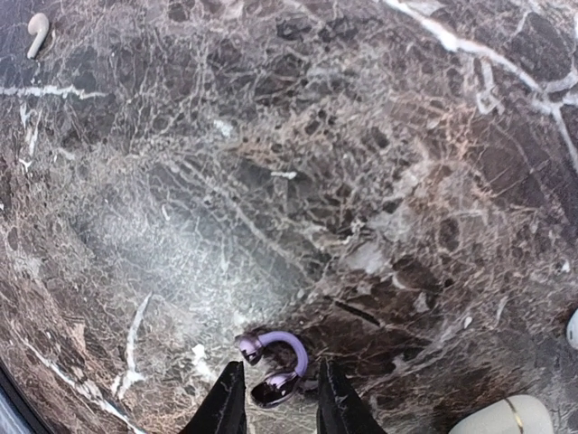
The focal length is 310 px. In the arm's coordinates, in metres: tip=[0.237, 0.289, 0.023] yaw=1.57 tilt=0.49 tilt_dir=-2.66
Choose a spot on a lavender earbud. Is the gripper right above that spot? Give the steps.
Lavender earbud: pixel (277, 388)
Spot straight below the gripper: (289, 359)
Error right in the image ≈ -0.003 m
Error up in the image ≈ -0.010 m
Image right, in the arm's axes = (cos(yaw), sin(yaw)) = (cos(1.57), sin(1.57)) = (0.001, 1.000)
Image up, in the arm's axes = (-sin(yaw), cos(yaw)) = (-1.000, 0.001)
Move = error right × image right + error up × image up = -0.003 × (0.001, 1.000) + (-0.010) × (-1.000, 0.001) = (0.010, -0.003) m
New position = tip + move = (0.237, 0.289) + (0.010, -0.003) = (0.247, 0.286) m
Distance to move = √(0.010² + (-0.003)²) = 0.010 m
Lined up (within 0.02 m)? 0.010 < 0.02, so yes
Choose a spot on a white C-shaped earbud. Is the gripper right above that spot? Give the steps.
White C-shaped earbud: pixel (41, 23)
Spot straight below the gripper: (289, 359)
Error right in the image ≈ -0.163 m
Error up in the image ≈ 0.180 m
Image right, in the arm's axes = (cos(yaw), sin(yaw)) = (cos(1.57), sin(1.57)) = (0.001, 1.000)
Image up, in the arm's axes = (-sin(yaw), cos(yaw)) = (-1.000, 0.001)
Move = error right × image right + error up × image up = -0.163 × (0.001, 1.000) + 0.180 × (-1.000, 0.001) = (-0.180, -0.163) m
New position = tip + move = (0.237, 0.289) + (-0.180, -0.163) = (0.057, 0.126) m
Distance to move = √((-0.180)² + (-0.163)²) = 0.243 m
Lined up (within 0.02 m)? 0.243 ≥ 0.02, so no
